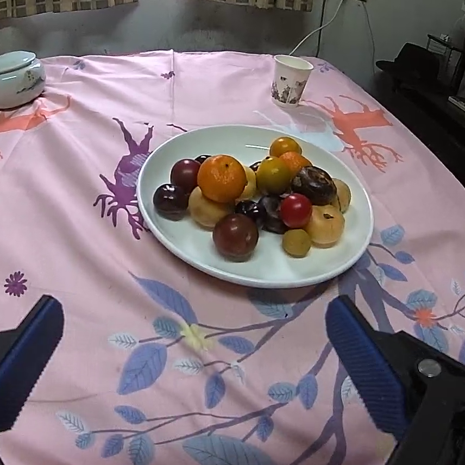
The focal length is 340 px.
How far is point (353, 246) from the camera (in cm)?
30.4
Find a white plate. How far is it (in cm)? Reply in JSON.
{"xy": [270, 266], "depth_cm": 30.2}
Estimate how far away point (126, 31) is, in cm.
111.0
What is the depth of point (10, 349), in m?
0.074
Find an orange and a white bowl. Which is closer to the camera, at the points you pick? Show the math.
Orange: pixel (221, 178), depth ≈ 30.1 cm
White bowl: pixel (13, 80), depth ≈ 51.7 cm
Comparison: 30.1 < 51.7
Closer to the camera: orange
